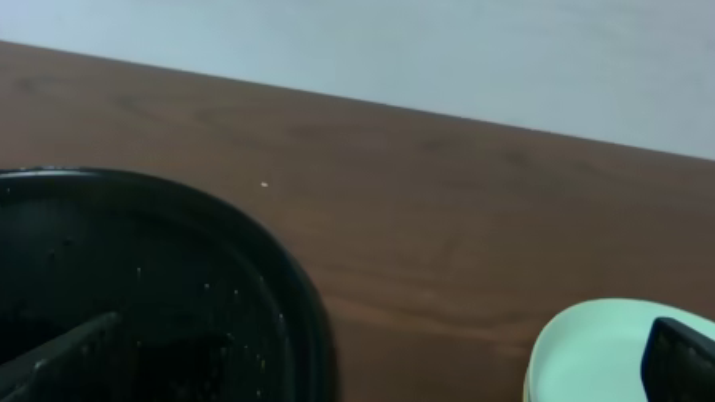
Camera distance of point column 246, row 144? Measure in inches.
19.8 in
Please verify whether the lens is less than 10 in from point column 414, row 214.
nope
which one is more distant point column 527, row 299 or point column 18, row 59
point column 18, row 59
